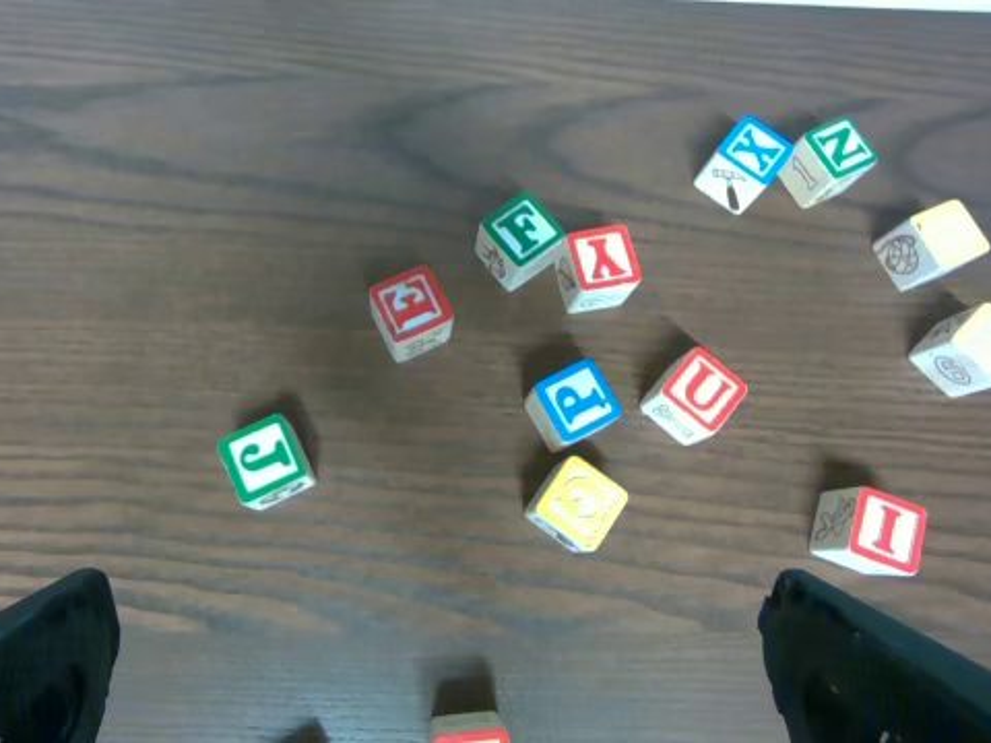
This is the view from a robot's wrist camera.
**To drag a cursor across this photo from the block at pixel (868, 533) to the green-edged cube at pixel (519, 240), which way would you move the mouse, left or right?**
Left

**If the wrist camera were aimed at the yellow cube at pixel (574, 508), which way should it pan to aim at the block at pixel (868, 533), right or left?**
Right

